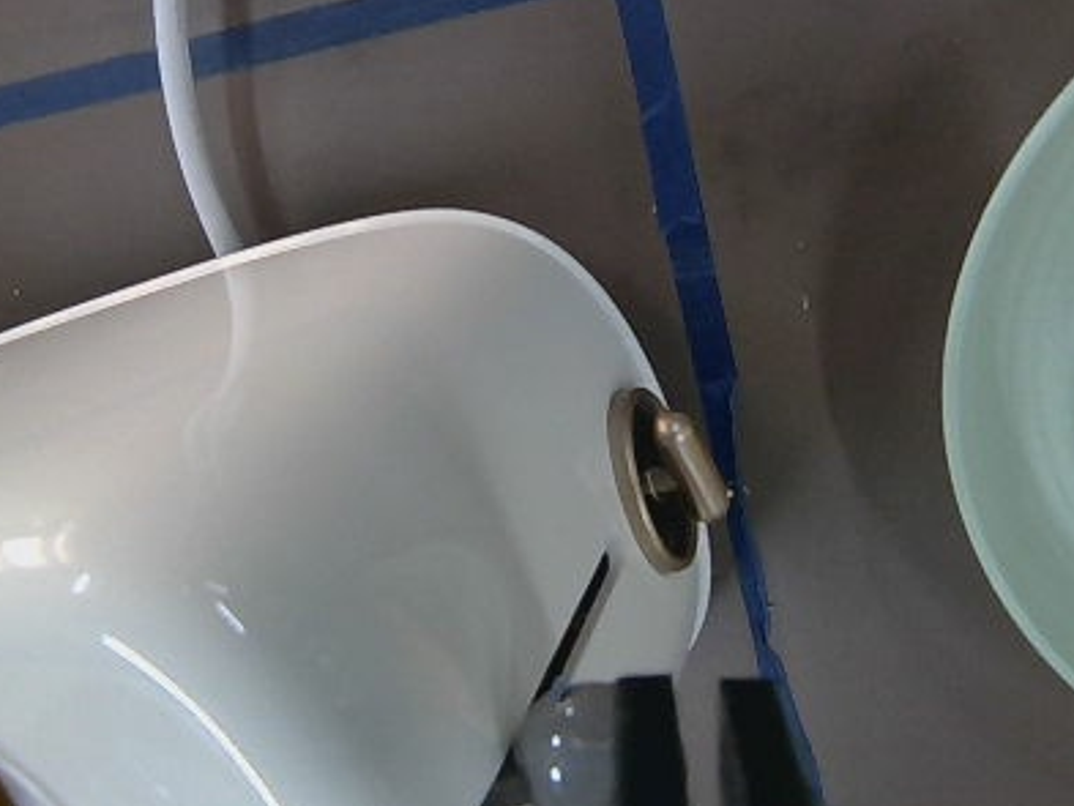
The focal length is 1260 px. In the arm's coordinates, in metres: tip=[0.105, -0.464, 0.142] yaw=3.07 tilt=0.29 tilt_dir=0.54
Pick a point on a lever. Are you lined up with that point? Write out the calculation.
Lever: at (564, 741)
Going straight down, the gripper lands at: (800, 391)
Error right in the picture ~ -0.020 m
Error up in the picture ~ -0.004 m
Picture right, in the arm's axes = (cos(yaw), sin(yaw)) = (cos(3.07), sin(3.07)) = (-0.997, 0.072)
Picture up, in the arm's axes = (-sin(yaw), cos(yaw)) = (-0.072, -0.997)
Move = error right * picture right + error up * picture up = -0.020 * (-0.997, 0.072) + (-0.004) * (-0.072, -0.997) = (0.020, 0.003) m
Target = tip + move = (0.105, -0.464) + (0.020, 0.003) = (0.125, -0.461) m
Length of the move = sqrt(0.020**2 + 0.003**2) = 0.02022 m
Lined up (within 0.02 m)? 0.02022 >= 0.02, so no
